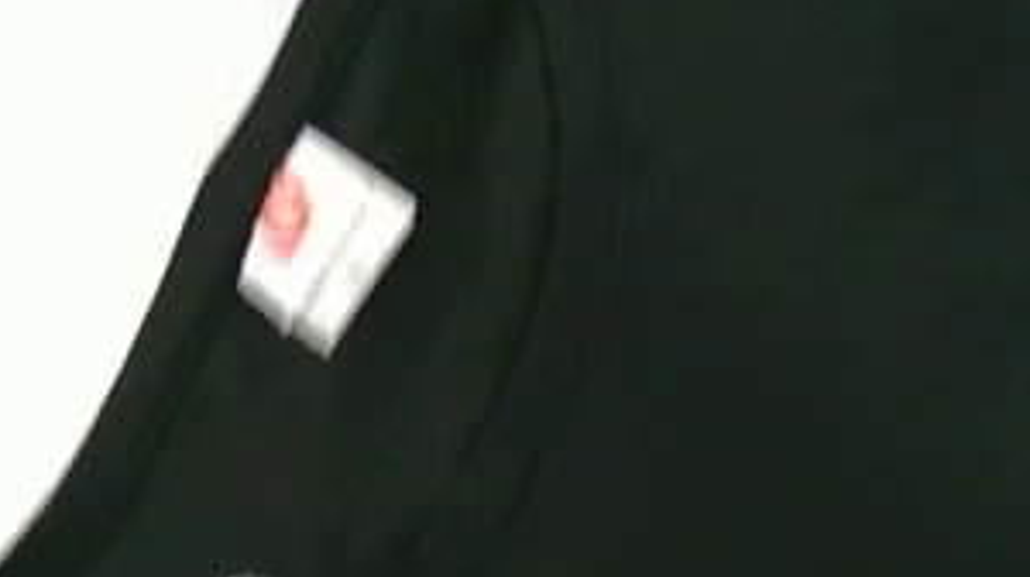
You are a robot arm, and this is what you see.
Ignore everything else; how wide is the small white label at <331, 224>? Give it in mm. 25 mm
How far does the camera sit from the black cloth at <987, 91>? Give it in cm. 26.2 cm
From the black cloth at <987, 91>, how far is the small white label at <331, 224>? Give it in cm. 13.0 cm
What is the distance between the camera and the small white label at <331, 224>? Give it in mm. 251 mm
